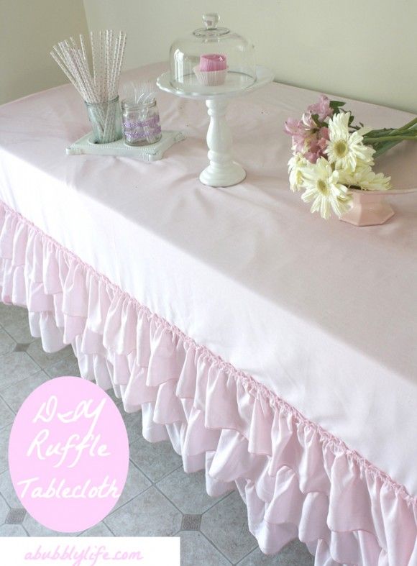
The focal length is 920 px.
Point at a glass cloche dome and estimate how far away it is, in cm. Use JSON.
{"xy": [212, 60], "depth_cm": 165.4}
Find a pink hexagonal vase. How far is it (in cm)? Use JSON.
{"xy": [368, 208], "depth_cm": 156.2}
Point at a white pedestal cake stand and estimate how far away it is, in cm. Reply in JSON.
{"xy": [217, 126], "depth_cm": 171.4}
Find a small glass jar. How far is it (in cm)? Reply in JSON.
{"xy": [141, 122], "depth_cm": 189.3}
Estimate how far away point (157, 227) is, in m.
1.634
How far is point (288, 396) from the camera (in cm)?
147.6
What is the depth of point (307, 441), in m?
1.479
